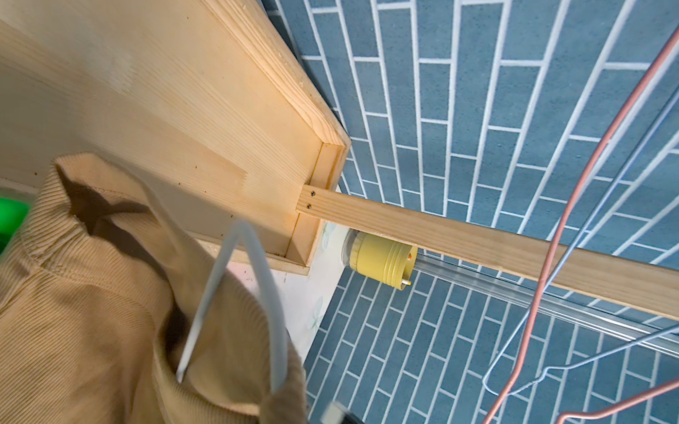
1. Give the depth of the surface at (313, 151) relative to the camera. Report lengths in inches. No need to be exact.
22 in.
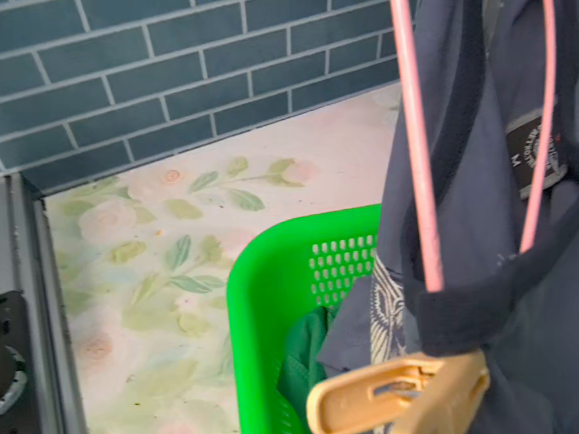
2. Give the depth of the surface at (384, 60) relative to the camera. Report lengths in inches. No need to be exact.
30 in.
